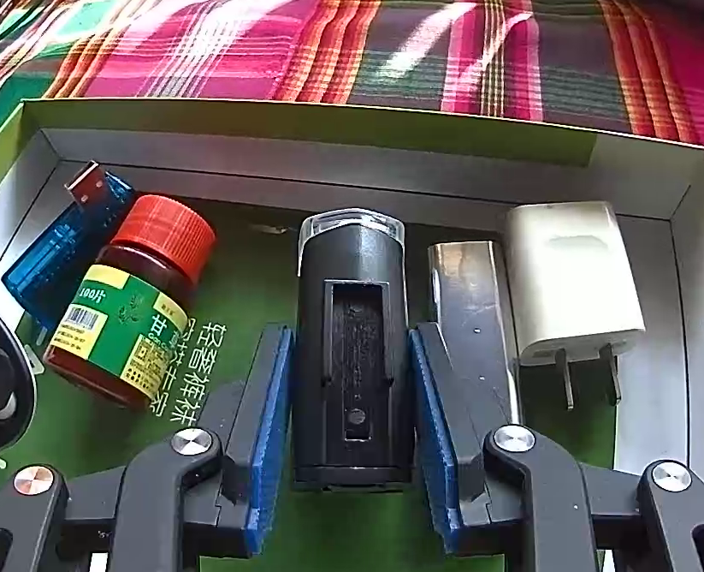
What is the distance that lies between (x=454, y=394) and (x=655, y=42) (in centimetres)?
20.9

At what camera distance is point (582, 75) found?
193 mm

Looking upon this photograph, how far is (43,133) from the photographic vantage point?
0.592 feet

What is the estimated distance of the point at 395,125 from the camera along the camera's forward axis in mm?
143

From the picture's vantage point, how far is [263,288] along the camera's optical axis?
0.515 feet

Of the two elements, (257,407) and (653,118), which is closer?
(257,407)

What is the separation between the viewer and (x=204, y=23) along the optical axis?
229 millimetres

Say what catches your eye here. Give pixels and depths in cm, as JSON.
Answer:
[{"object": "black cylinder", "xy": [351, 343], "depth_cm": 11.4}, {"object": "box", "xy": [703, 232], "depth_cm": 12.7}, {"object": "bottle", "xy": [128, 300], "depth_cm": 12.4}]

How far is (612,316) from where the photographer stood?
0.119 metres

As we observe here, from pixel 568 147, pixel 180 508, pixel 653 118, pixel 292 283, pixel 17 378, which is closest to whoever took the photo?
pixel 180 508

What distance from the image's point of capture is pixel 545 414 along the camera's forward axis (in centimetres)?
13.0

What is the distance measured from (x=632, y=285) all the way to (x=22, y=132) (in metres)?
0.214

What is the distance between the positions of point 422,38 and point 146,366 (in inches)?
6.89

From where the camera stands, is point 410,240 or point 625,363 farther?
point 410,240

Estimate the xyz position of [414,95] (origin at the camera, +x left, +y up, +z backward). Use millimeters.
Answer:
(-25, 73, -194)

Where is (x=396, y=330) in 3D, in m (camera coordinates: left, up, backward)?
(-0.010, -0.010, -0.116)

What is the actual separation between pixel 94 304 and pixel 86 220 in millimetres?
40

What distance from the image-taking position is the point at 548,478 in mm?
74
